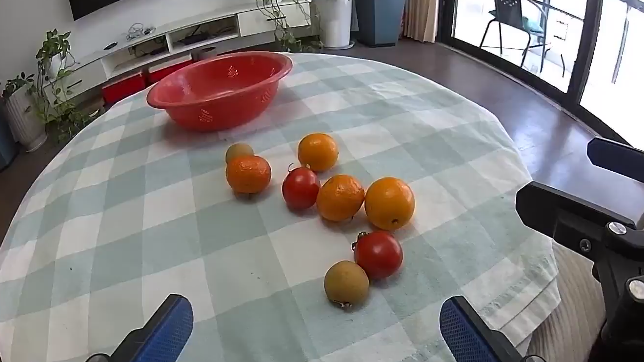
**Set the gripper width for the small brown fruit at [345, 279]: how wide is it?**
approx. 29 millimetres

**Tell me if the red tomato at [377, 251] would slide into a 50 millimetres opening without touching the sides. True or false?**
true

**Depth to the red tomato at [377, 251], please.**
approx. 185 millimetres

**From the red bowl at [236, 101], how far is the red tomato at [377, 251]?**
approx. 229 millimetres

